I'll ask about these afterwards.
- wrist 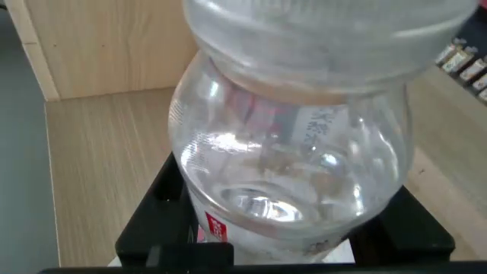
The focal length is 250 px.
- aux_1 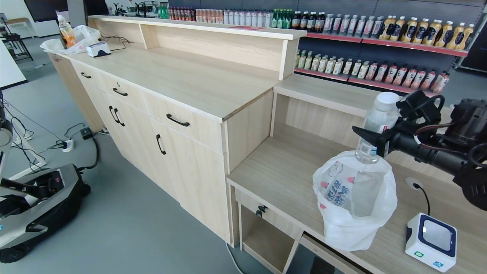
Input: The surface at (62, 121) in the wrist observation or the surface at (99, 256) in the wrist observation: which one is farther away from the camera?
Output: The surface at (62, 121) in the wrist observation
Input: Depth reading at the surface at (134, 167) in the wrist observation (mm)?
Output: Approximately 418 millimeters
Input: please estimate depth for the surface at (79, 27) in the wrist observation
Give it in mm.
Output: Approximately 375 millimeters
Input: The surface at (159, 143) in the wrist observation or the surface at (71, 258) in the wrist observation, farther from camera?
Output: The surface at (159, 143) in the wrist observation
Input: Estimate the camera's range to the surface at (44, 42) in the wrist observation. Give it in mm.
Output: Approximately 371 millimeters
